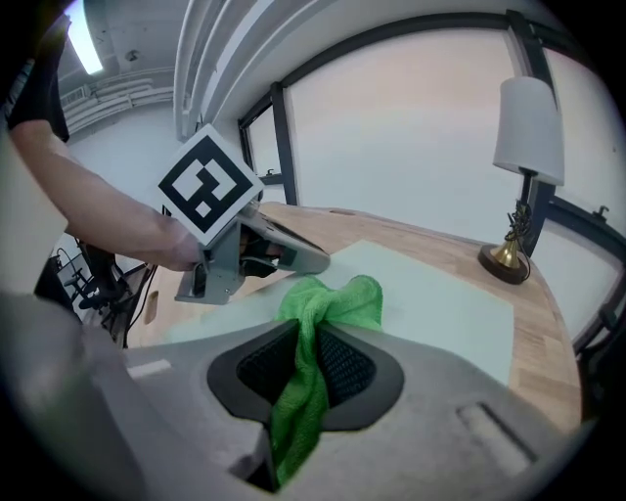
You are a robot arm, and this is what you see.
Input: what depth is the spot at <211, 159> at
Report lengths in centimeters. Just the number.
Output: 8.3
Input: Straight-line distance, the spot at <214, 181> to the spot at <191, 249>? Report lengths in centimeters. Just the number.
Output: 6.9
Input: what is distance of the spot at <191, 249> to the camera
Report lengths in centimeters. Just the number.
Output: 11.4
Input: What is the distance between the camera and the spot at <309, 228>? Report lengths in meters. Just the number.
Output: 0.483
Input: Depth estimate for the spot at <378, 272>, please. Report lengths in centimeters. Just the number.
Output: 17.9
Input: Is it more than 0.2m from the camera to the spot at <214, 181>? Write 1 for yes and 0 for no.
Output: 0
